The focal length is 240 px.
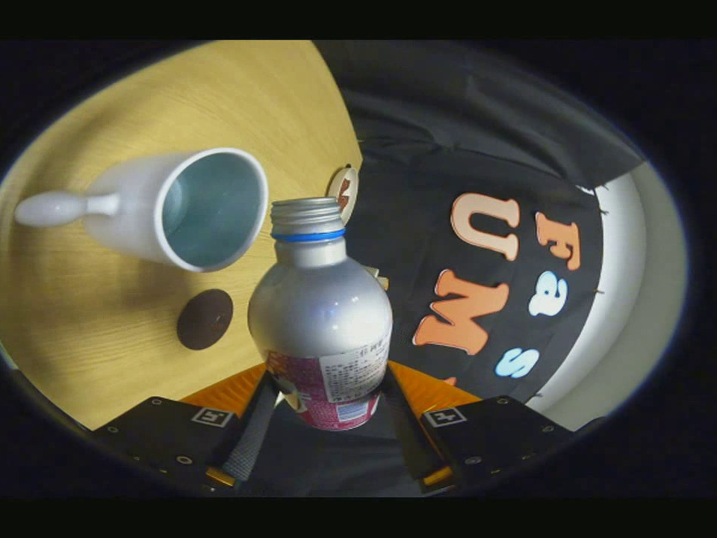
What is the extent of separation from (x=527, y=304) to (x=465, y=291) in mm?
300

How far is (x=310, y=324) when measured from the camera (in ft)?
0.292

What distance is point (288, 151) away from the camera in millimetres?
368

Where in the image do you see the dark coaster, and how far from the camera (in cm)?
[205, 318], 26.8 cm

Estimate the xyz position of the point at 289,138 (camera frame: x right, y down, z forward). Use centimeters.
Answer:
(-11.3, -26.7, 35.3)

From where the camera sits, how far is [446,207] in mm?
831

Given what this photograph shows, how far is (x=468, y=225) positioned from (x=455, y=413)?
86.6cm

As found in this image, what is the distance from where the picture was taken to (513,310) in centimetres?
77.9

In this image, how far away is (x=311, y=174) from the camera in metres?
0.515

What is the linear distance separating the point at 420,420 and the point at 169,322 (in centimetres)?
26.1

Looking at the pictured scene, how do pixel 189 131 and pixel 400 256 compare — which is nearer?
pixel 189 131

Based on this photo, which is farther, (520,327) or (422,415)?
(520,327)

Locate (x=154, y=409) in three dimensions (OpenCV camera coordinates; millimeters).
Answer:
(-77, 65, 51)

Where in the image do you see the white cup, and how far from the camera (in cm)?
[179, 209], 15.4 cm

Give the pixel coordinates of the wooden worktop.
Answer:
(87, 352)

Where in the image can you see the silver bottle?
(322,314)

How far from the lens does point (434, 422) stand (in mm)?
70

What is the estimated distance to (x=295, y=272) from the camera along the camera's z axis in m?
0.096

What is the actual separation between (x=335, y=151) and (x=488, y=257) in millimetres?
668

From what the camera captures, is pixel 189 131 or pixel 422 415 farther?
pixel 189 131

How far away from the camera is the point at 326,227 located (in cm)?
9.3
